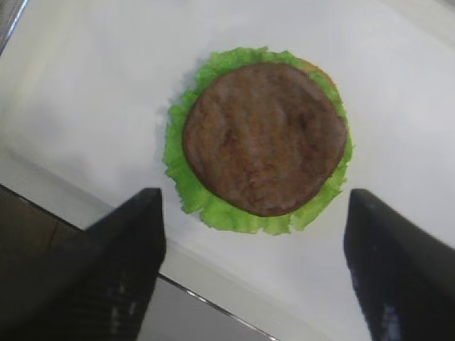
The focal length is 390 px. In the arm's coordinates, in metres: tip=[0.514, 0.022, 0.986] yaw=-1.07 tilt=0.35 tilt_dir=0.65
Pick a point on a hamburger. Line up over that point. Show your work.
Hamburger: pixel (263, 145)
Going straight down, the gripper lands at: (265, 174)
Gap right in the image: about -0.002 m
Gap up in the image: about 0.017 m
Image right, in the arm's axes = (cos(yaw), sin(yaw)) = (cos(-1.07), sin(-1.07)) = (0.480, -0.877)
Image up, in the arm's axes = (-sin(yaw), cos(yaw)) = (0.877, 0.480)
Move = gap right * image right + gap up * image up = -0.002 * (0.480, -0.877) + 0.017 * (0.877, 0.480) = (0.014, 0.010) m
Goal = tip + move = (0.514, 0.022) + (0.014, 0.010) = (0.528, 0.032) m
Length of the move = sqrt(0.014^2 + 0.010^2) = 0.017 m
Already lined up (within 0.02 m)? 0.017 < 0.02, so yes
